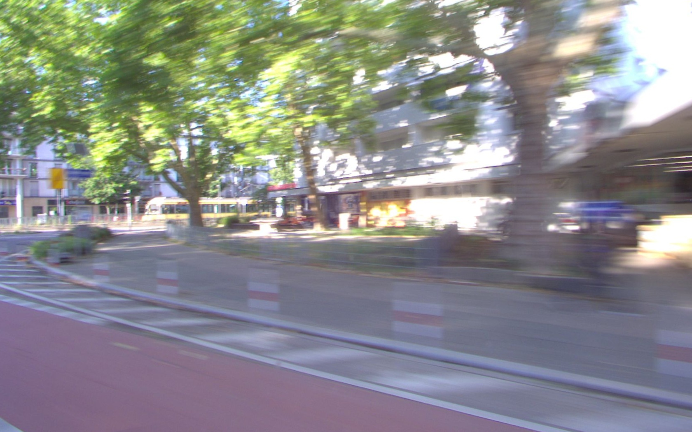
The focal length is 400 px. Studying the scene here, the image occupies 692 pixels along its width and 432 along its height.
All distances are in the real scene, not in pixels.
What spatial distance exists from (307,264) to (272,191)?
29.1 m

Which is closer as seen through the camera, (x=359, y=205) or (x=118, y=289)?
(x=118, y=289)

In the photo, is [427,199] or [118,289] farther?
[427,199]

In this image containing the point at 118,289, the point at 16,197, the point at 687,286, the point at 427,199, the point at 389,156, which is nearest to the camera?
the point at 687,286

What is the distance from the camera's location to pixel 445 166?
973 inches

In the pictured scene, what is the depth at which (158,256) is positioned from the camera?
13.3 m

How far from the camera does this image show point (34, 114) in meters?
20.7

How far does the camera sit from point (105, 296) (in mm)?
7808

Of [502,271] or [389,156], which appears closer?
[502,271]

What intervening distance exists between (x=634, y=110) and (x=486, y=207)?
47.6 ft

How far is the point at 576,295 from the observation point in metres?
5.68

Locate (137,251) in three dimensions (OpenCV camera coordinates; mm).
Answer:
(-8066, 1309, 15476)

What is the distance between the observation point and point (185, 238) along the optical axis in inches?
741

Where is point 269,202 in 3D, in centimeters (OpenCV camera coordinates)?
(-792, -134, 4172)

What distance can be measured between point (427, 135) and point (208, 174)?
19335 millimetres

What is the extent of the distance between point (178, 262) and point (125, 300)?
15.7 ft

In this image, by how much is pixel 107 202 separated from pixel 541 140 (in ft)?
242

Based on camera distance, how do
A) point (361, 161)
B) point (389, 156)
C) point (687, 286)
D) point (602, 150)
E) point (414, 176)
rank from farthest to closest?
point (361, 161) > point (389, 156) > point (414, 176) > point (602, 150) > point (687, 286)

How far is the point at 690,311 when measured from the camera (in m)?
5.81

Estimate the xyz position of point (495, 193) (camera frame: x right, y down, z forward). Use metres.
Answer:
(8.20, -1.22, 22.38)

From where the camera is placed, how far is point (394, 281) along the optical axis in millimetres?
8424

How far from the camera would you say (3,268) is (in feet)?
37.9

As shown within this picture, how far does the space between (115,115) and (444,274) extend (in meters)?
7.62
